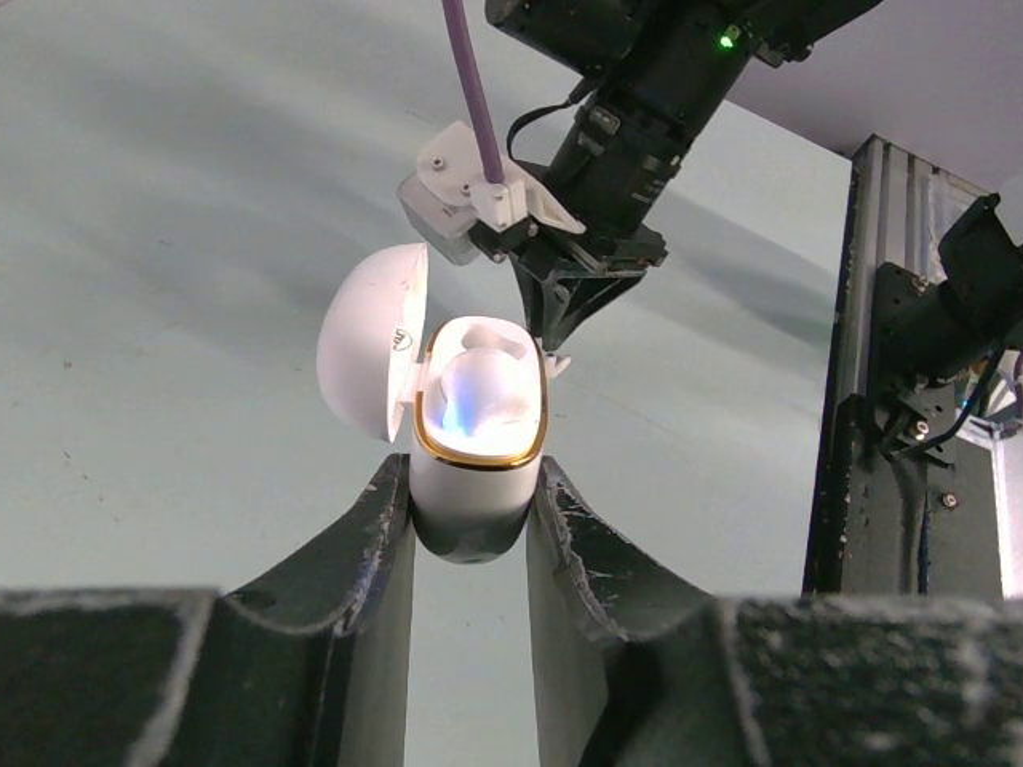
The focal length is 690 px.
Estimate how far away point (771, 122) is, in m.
0.777
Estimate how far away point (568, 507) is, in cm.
11.2
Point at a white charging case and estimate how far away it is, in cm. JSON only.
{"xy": [464, 376], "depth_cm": 11.4}
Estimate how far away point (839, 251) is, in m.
0.632
